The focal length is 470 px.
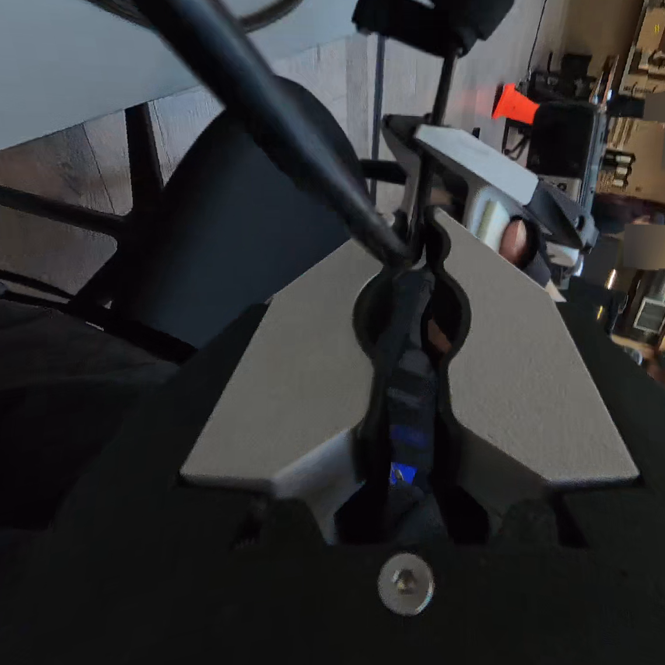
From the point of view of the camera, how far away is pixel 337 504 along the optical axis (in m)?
0.082

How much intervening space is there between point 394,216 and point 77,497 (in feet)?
0.285

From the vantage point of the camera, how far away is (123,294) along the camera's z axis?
60.1 centimetres

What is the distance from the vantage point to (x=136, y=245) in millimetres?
606

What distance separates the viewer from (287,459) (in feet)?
0.239

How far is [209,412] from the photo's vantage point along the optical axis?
8.2 centimetres

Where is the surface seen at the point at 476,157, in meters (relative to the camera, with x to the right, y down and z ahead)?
(0.058, -0.071, 0.174)

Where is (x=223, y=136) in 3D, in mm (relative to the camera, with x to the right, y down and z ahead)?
(-134, -256, 601)

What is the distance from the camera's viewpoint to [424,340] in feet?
0.884

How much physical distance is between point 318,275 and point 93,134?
3.469ft

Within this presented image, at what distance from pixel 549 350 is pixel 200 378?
6.1 centimetres

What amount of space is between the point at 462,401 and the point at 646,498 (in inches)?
1.09

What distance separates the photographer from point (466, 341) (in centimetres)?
8.4

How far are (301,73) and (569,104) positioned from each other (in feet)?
4.414

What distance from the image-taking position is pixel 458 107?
9.053 feet

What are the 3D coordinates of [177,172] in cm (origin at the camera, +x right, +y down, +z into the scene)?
(-18.8, -20.6, 60.7)

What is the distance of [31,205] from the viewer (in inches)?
31.58

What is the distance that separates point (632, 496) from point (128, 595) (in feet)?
0.202
